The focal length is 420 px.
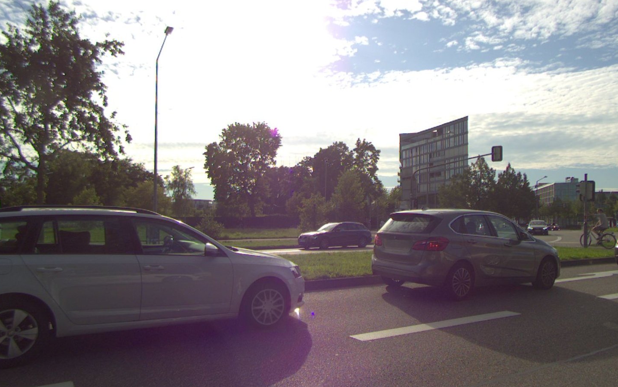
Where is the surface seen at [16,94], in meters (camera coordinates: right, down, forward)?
(-11.60, -3.77, 16.51)

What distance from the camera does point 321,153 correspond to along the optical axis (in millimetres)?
78869

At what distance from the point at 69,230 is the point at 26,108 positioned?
19213 millimetres

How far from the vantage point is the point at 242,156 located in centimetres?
7704

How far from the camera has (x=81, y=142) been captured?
19.8m

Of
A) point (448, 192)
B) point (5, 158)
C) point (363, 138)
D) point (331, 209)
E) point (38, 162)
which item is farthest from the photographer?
point (363, 138)

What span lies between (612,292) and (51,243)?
8225 mm

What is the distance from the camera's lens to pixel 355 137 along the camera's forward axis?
78.8m

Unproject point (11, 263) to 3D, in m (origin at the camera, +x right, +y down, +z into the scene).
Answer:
(-2.79, 0.63, 3.86)

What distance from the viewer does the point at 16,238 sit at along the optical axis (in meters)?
3.90

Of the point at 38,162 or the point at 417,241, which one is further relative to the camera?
the point at 38,162

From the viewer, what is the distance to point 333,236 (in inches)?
906

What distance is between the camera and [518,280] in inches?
364

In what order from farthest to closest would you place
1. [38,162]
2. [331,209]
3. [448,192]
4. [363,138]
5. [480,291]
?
[363,138] > [448,192] > [331,209] > [38,162] > [480,291]

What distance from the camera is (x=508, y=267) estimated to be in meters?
8.07

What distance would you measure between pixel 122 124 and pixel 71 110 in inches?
114

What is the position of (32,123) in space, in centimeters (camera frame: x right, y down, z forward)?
(-1330, -323, 2001)

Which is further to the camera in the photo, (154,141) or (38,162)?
(154,141)

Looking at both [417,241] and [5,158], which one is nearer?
[417,241]

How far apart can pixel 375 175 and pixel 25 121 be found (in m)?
59.4

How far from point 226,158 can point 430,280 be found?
7429 cm

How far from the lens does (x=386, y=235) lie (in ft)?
26.1

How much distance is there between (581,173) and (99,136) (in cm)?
2398
